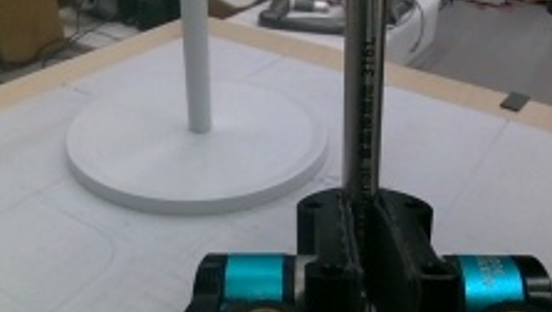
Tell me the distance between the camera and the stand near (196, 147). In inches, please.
roughly 16.6 in
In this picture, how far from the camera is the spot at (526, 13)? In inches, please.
roughly 120.5 in
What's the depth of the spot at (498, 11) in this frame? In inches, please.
roughly 120.9 in
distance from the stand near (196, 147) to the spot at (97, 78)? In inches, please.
roughly 7.5 in
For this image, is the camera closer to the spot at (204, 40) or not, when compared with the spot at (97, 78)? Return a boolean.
true
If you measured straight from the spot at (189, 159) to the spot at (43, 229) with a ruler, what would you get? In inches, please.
roughly 4.4 in
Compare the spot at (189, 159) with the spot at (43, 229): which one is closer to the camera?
the spot at (43, 229)
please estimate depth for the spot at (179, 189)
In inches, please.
roughly 14.7 in
